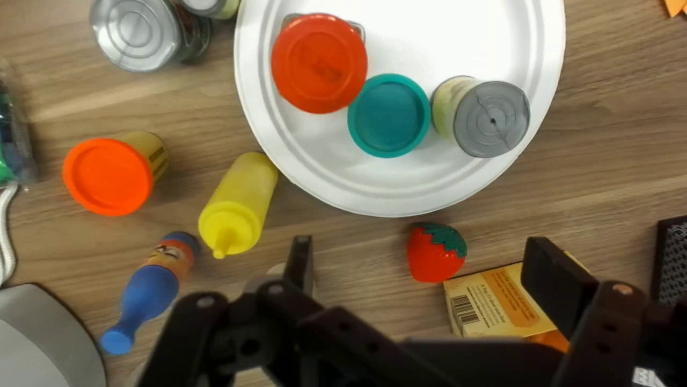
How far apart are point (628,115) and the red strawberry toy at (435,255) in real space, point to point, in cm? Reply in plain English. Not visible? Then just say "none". Roughly 18.2 centimeters in a straight line.
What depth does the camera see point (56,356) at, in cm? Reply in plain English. 31.3 centimeters, roughly.
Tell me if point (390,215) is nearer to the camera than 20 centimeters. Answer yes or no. no
